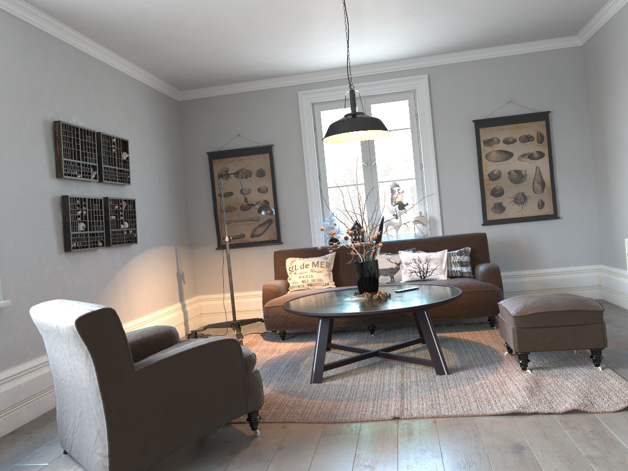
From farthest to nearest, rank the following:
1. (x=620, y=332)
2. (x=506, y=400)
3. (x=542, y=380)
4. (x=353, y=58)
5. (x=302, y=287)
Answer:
(x=353, y=58)
(x=302, y=287)
(x=620, y=332)
(x=542, y=380)
(x=506, y=400)

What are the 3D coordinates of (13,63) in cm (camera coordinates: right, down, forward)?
(-200, -112, 362)

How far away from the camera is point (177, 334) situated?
317 centimetres

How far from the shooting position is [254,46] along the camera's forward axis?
5010 mm

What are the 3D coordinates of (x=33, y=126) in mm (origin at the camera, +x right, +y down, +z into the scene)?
(-1940, -728, 3760)

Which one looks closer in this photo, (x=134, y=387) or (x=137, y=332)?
(x=134, y=387)

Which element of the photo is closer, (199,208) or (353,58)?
(353,58)

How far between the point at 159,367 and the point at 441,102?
4.53 metres

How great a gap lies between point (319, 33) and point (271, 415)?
131 inches

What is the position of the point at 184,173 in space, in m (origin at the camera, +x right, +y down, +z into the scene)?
(-1.51, -0.68, 6.38)

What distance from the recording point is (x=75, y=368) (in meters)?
2.42

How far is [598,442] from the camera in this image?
235 cm

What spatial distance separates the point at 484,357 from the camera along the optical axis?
151 inches

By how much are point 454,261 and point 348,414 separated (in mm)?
2554

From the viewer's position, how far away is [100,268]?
174 inches

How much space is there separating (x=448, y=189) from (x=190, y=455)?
4.18 meters

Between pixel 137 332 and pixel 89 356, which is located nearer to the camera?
pixel 89 356

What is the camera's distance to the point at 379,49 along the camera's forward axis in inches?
214

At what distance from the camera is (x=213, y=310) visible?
6.33m

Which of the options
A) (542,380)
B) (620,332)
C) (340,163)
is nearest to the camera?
(542,380)

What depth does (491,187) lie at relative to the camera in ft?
19.0

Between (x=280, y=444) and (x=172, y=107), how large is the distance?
4.53 meters

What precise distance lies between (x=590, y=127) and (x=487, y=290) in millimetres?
2354
